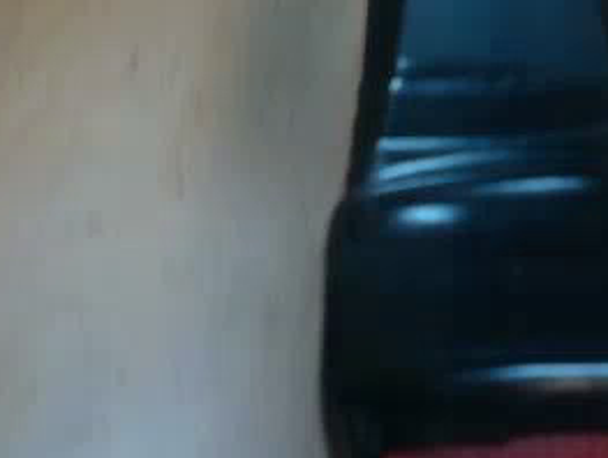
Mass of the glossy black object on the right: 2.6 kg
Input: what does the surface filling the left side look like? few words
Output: plain, pale beige-grey surface
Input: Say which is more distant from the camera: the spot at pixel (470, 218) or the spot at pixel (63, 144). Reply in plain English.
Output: The spot at pixel (63, 144), by depth.
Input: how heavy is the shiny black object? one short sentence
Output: The glossy black object has a mass of 2.6 kg.
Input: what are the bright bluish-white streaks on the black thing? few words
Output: light reflections
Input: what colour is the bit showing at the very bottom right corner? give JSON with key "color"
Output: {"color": "pinkish red"}
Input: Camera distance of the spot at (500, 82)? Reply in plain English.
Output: Depth: 105 mm.
